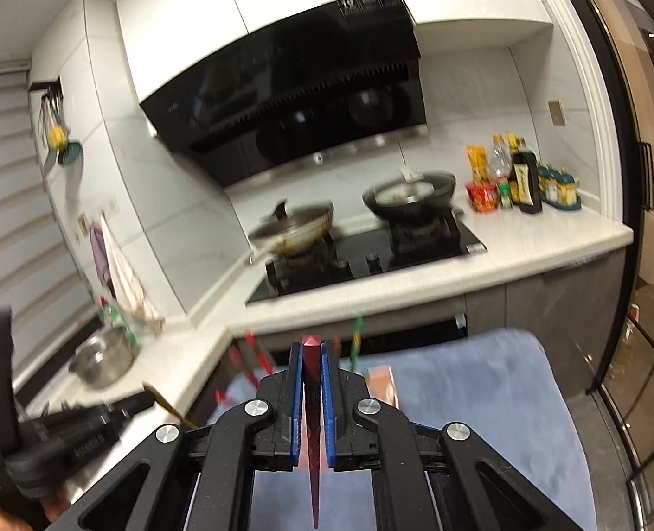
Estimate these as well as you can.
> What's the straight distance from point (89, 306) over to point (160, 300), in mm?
421mm.
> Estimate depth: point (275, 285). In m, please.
0.961m.
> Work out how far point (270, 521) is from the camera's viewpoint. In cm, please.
29.7cm.
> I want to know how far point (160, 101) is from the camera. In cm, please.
72.5cm.
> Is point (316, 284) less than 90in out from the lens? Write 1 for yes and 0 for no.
1
